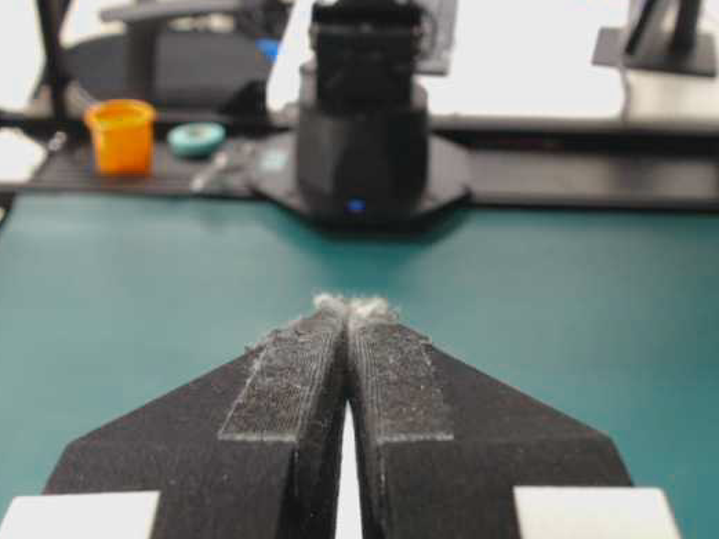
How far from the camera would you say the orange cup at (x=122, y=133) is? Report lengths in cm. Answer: 90 cm.
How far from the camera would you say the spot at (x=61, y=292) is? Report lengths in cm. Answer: 72 cm.
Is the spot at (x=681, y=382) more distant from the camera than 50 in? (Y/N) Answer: N.
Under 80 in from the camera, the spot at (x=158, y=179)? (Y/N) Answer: Y.
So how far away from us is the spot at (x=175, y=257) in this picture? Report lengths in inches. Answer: 31 in.
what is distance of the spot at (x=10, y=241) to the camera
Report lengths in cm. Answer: 80 cm.
